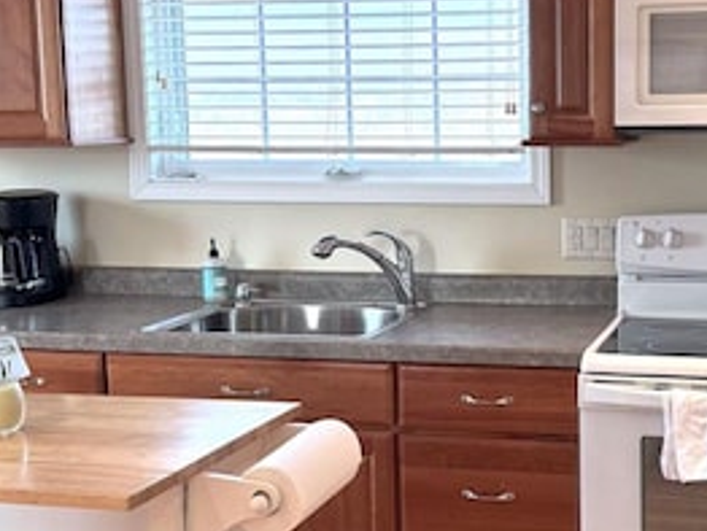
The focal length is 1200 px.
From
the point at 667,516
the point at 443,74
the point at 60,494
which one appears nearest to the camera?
the point at 60,494

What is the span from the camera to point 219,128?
361 centimetres

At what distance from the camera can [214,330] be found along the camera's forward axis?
11.2 feet

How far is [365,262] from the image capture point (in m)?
3.45

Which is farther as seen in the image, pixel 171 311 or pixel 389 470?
pixel 171 311

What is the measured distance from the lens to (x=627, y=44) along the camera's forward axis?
2764 mm

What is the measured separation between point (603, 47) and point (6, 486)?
1697 millimetres

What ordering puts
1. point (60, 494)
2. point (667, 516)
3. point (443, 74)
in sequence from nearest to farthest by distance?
point (60, 494), point (667, 516), point (443, 74)

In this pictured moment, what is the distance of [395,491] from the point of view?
286 centimetres

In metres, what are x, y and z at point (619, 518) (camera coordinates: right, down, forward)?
(0.58, 0.55, 2.56)

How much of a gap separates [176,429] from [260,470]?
0.80ft

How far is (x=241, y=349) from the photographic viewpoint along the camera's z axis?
295 centimetres

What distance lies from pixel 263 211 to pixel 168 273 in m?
0.35

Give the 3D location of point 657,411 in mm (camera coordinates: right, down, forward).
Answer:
(642, 309, 2481)

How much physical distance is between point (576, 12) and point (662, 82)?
0.28m

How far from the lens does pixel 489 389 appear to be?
2.74m

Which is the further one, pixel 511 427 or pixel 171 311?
pixel 171 311

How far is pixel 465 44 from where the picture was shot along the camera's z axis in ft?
10.9

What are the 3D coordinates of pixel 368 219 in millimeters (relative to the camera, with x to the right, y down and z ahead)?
(47, -131, 3436)

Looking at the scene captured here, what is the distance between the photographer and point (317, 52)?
137 inches

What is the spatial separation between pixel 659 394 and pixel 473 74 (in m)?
1.21

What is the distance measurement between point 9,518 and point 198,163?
1753 millimetres

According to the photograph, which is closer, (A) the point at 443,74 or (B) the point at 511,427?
(B) the point at 511,427
